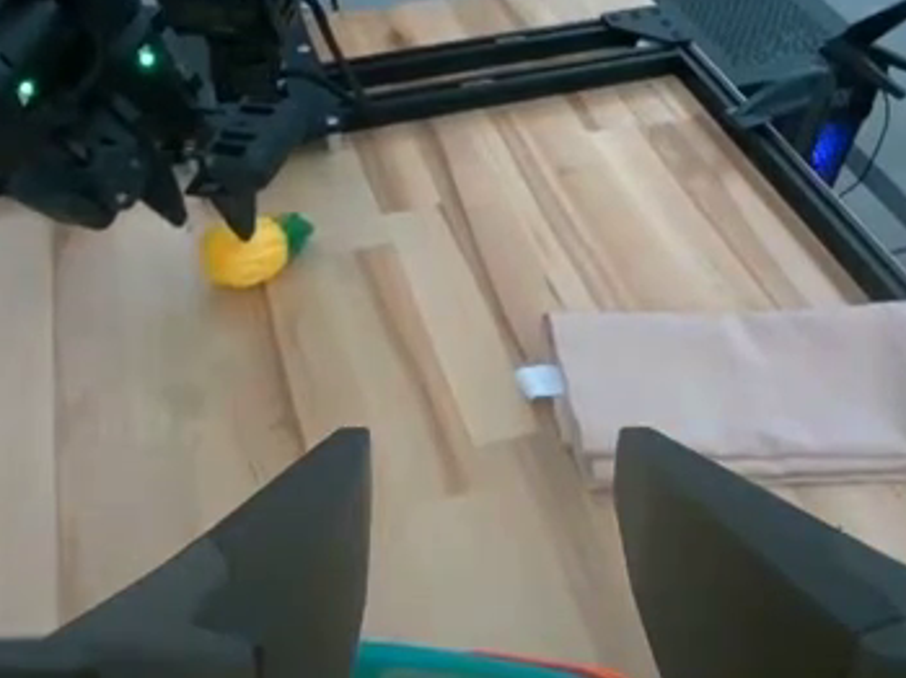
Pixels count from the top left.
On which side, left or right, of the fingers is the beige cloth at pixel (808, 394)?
Right
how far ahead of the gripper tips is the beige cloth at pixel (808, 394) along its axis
0.351 m
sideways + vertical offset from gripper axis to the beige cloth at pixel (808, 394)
Right 0.216 m; down 0.165 m
